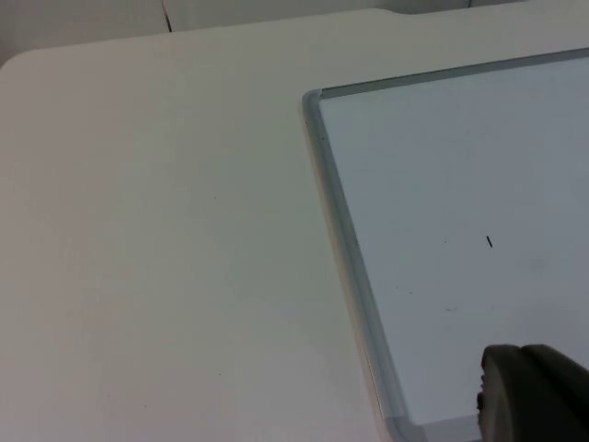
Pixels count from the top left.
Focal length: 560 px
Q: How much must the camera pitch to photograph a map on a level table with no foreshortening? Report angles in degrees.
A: 42
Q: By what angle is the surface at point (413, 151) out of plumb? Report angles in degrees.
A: 89
